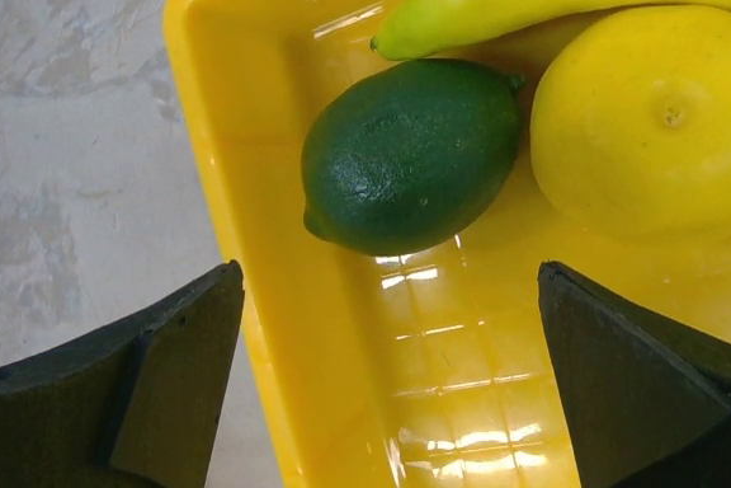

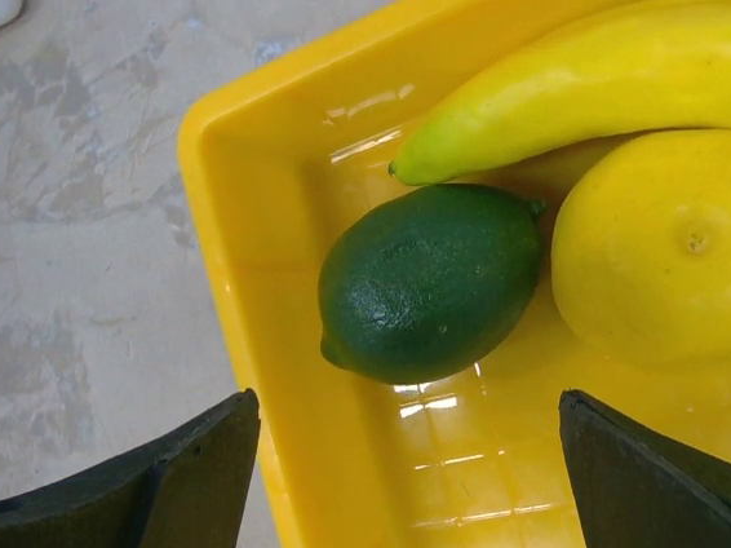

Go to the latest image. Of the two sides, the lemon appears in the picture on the right.
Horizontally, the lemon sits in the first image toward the right.
